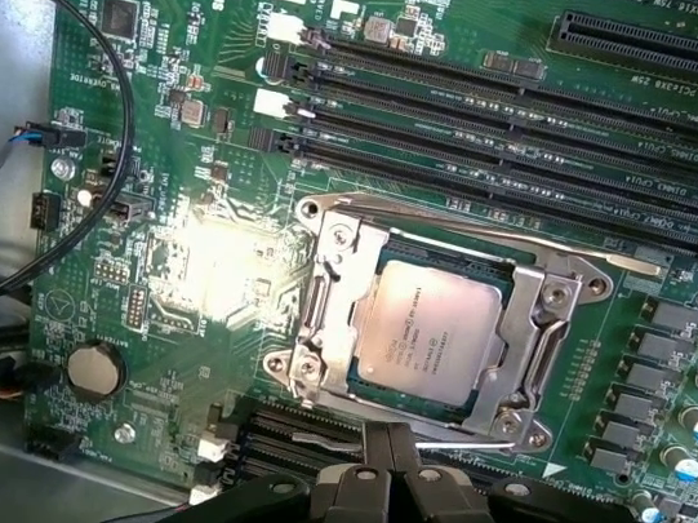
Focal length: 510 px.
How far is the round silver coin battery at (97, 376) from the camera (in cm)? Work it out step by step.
Actual span ~ 2.1 cm
Edges: (84, 344), (106, 396)
Span in the image = sqrt((106 - 84)**2 + (396 - 344)**2) = 56 px
Depth = focal length * actual span / span in the image = 510 * 2.1 / 56 = 19.1 cm
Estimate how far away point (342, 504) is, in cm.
9.3
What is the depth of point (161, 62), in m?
0.161
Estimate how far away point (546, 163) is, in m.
0.149
